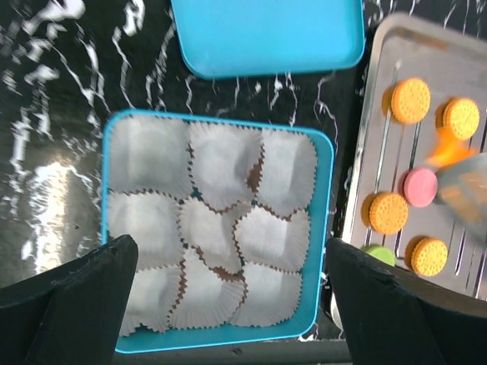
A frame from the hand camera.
If the paper cup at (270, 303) tows the round orange cookie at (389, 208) behind it, which way is the pair heading in the image, right or left? Answer: left
If you swept your eyes down from the top edge of the picture, which of the round orange cookie or the paper cup would you come to first? Answer: the round orange cookie
Would a sideways shift to the camera's right take the gripper away from or toward the round orange cookie? Answer: toward
